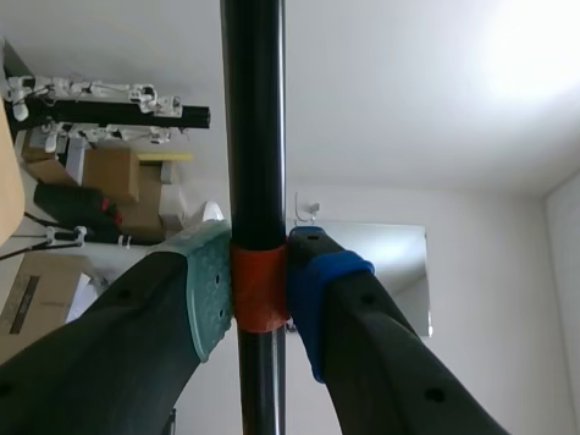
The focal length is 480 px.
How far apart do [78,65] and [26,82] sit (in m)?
0.206

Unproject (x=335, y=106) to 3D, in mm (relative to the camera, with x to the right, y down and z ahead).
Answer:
(184, -449, 1950)

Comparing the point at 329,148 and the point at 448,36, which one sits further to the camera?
the point at 329,148

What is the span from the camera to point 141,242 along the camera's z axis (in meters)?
2.443

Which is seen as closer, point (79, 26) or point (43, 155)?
point (79, 26)

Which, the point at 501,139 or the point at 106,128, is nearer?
the point at 106,128

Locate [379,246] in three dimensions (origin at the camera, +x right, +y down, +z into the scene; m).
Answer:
(0.476, 0.154, 2.540)

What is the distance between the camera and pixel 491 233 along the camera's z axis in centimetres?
256.1

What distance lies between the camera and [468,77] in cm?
172.0

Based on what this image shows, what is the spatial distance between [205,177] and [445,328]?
1.491m

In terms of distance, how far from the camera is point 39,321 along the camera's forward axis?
179.1 centimetres

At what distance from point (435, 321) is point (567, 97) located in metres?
1.212

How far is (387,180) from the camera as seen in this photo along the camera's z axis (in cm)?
254.7

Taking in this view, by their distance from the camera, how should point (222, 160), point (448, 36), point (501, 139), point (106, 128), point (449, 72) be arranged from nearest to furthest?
point (448, 36)
point (449, 72)
point (106, 128)
point (501, 139)
point (222, 160)

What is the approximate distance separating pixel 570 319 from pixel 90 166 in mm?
2434

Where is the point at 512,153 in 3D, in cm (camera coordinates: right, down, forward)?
(103.9, -30.0, 220.0)

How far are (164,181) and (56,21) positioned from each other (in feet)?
3.077

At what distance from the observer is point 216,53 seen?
1688 millimetres

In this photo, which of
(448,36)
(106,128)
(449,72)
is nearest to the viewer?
(448,36)

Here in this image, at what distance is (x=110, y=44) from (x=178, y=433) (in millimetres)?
1689

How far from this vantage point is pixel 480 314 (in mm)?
2417

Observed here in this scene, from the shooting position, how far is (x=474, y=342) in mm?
2368

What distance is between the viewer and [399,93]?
184.2cm
